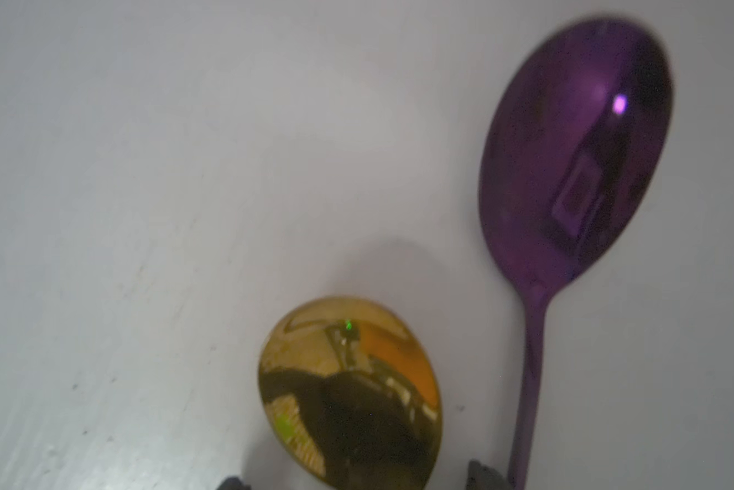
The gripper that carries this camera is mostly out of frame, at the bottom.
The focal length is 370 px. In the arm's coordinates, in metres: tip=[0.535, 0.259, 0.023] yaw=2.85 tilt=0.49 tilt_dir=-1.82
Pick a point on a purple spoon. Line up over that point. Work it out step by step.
Purple spoon: pixel (575, 141)
Going straight down, the gripper lands at: (344, 473)
Offset right in the image: about 0.051 m
Offset up in the image: about 0.079 m
Image right, in the arm's axes = (cos(yaw), sin(yaw)) = (cos(2.85), sin(2.85)) = (-0.958, 0.287)
Image up, in the arm's axes = (-sin(yaw), cos(yaw)) = (-0.287, -0.958)
Move = offset right * image right + offset up * image up = 0.051 * (-0.958, 0.287) + 0.079 * (-0.287, -0.958) = (-0.072, -0.061) m
Target = tip + move = (0.535, 0.259) + (-0.072, -0.061) = (0.463, 0.198) m
Length of the move = sqrt((-0.072)^2 + (-0.061)^2) = 0.094 m
Already lined up (within 0.02 m)? 0.094 >= 0.02, so no
